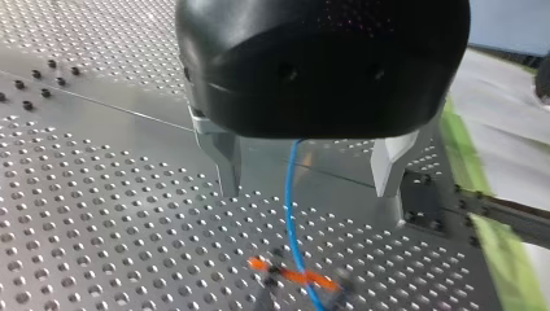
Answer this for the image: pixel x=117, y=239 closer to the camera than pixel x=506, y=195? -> Yes.
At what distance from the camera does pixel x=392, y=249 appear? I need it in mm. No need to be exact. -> 392mm.
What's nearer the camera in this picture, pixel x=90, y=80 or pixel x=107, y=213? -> Pixel x=107, y=213.
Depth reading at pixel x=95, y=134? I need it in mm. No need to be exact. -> 415mm.
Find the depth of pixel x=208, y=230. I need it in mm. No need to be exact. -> 355mm.
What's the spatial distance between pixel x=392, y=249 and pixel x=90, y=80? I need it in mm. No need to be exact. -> 404mm.
